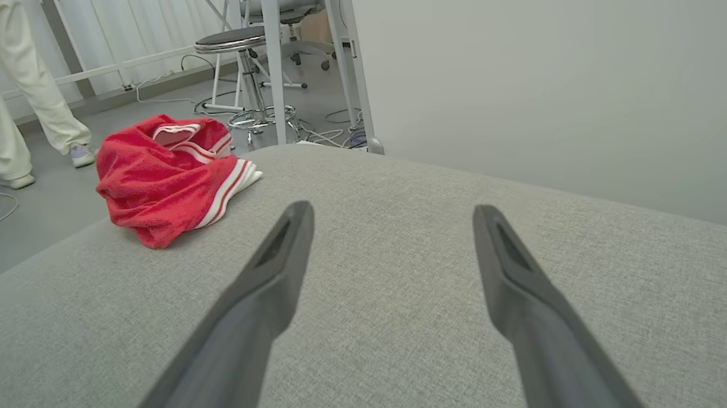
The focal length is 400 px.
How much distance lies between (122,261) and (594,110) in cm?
59.4

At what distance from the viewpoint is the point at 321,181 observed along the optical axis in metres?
0.472

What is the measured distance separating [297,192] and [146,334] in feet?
0.670

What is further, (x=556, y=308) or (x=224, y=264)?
(x=224, y=264)

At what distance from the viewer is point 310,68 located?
2.936 meters

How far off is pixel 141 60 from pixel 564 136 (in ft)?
10.134

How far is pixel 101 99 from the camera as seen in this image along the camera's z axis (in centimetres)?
271.2

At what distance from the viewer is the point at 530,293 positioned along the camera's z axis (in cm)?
7.9

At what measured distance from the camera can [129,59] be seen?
283.9 cm

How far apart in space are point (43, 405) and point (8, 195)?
84.62 inches

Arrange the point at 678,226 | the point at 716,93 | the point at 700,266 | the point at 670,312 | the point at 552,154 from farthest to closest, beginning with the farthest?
the point at 552,154
the point at 716,93
the point at 678,226
the point at 700,266
the point at 670,312

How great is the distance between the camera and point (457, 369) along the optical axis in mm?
229

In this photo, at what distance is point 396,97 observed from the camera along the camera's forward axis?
782 millimetres

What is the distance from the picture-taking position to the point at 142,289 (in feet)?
1.161

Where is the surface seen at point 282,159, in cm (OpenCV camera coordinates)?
(-11.3, -6.3, 56.8)

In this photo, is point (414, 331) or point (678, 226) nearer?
point (414, 331)

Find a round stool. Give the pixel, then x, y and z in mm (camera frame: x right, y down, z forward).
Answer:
(229, 40), at (-459, -563, 1357)

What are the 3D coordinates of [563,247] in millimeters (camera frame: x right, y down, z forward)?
(153, 33, 302)
